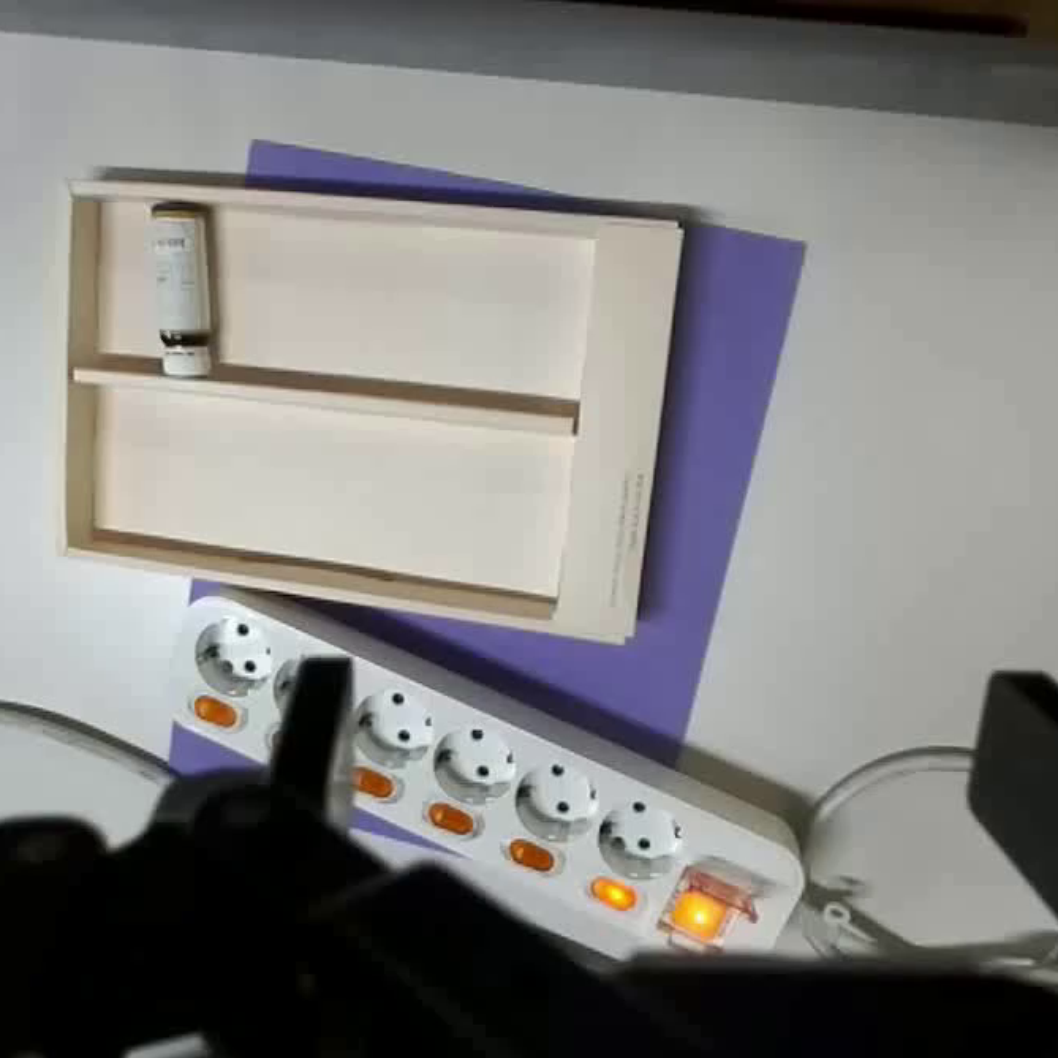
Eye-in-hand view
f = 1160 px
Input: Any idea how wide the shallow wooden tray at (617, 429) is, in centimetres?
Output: 18.8 centimetres.
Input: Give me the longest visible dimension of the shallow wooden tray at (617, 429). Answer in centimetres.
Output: 28.7 centimetres.
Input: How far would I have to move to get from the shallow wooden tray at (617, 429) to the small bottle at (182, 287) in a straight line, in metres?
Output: 0.211 metres.
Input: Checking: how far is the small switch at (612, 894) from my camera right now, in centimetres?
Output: 54.5 centimetres.
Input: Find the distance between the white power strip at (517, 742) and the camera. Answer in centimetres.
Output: 53.5 centimetres.
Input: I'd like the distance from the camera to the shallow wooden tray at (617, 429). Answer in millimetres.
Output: 523 millimetres.
